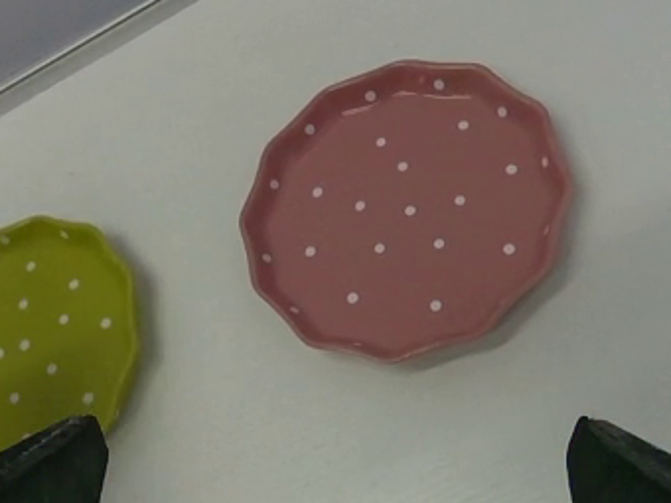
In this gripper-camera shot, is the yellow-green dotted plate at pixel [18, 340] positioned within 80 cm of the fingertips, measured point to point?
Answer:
yep
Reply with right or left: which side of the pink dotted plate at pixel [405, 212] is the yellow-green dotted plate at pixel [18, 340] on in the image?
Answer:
left
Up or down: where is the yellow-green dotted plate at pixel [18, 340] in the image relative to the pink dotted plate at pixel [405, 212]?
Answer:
down
